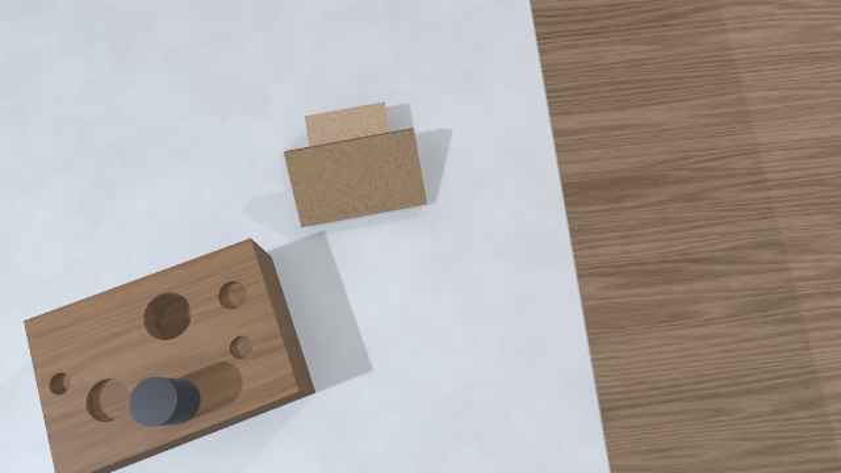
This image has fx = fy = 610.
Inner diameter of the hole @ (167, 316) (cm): 4.1 cm
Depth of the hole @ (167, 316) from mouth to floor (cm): 3.7 cm
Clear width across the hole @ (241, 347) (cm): 2.0 cm
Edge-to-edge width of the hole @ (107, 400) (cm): 3.5 cm
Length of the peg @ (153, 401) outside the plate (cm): 4.8 cm
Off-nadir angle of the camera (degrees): 15 deg
